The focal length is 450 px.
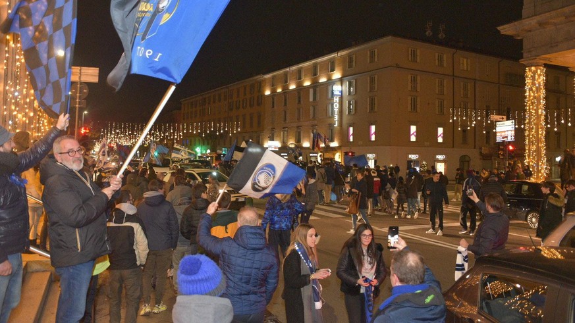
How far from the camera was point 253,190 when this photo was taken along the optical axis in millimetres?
5188

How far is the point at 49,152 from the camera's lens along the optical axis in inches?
179

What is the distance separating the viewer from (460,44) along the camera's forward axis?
53125 mm

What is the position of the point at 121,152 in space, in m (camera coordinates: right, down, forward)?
(-7.17, -0.40, 19.30)

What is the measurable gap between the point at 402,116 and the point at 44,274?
4466 cm

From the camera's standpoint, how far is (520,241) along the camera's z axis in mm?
12383

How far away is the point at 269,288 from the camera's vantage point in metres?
4.01

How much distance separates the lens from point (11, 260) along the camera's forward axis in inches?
141

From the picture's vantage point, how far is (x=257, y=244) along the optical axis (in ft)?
12.6

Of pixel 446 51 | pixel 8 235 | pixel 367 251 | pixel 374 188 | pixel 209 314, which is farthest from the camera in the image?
pixel 446 51

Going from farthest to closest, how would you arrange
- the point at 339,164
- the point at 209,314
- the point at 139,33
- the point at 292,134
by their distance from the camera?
the point at 292,134 → the point at 339,164 → the point at 139,33 → the point at 209,314

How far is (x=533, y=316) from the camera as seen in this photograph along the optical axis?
3.11 m

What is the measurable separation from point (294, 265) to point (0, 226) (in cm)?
274

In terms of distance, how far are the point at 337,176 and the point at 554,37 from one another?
12740mm

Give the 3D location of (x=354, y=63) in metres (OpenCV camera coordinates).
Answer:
(7.64, -11.27, 51.31)

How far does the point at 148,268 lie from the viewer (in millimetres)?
6320

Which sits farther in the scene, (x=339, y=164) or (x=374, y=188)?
(x=339, y=164)

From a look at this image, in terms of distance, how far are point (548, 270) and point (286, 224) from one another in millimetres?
5462

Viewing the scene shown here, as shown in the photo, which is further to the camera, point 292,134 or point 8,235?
point 292,134

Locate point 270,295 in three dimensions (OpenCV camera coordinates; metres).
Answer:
(-0.16, 1.22, 4.06)

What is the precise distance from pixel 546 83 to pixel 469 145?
15.7 meters

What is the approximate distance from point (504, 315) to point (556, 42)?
75.4ft

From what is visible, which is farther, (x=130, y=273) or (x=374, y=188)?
(x=374, y=188)
